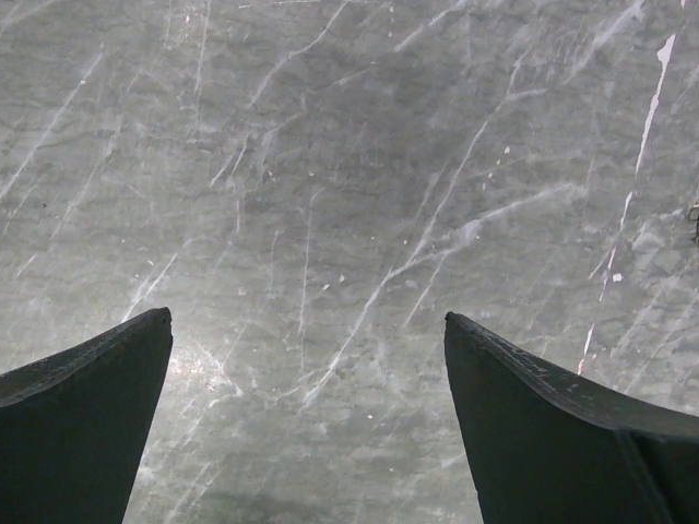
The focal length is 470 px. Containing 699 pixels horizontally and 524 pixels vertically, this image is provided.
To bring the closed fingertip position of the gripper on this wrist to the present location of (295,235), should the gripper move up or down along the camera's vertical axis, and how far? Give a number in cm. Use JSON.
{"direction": "up", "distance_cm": 3.6}

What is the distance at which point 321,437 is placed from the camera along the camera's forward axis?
33.1 centimetres

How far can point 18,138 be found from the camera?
0.912 ft

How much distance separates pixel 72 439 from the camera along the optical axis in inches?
3.50

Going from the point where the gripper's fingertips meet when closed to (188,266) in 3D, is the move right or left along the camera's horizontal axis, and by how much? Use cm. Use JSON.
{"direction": "left", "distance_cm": 9.2}

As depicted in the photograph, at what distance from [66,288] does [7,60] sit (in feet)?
0.468

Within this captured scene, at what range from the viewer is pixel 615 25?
0.337 metres

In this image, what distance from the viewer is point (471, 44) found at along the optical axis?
0.320 metres

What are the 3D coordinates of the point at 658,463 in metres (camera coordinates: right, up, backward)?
(0.036, -0.024, -0.056)

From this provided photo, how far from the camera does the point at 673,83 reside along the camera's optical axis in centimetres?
34.8

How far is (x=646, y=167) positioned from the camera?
352 millimetres

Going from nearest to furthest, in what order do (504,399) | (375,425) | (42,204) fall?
1. (504,399)
2. (42,204)
3. (375,425)

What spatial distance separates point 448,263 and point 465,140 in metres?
0.085

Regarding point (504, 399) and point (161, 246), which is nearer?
point (504, 399)

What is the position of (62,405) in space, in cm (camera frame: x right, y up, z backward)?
(-5.4, -2.7, -8.6)

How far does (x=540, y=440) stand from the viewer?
85 millimetres

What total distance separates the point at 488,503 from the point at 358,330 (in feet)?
0.713

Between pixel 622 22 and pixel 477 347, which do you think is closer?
pixel 477 347

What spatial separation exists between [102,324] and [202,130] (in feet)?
0.465

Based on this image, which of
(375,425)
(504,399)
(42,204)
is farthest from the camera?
(375,425)

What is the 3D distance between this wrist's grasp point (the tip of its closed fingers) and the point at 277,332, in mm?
175

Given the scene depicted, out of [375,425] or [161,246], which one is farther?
[375,425]

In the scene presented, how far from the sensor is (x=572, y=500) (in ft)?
0.244

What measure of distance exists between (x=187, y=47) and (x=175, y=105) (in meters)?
0.037

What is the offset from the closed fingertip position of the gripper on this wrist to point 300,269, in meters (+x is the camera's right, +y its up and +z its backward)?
(-0.019, 0.014, -0.167)

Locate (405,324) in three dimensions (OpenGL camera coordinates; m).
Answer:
(0.039, -0.044, -0.332)

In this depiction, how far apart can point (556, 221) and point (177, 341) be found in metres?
0.277
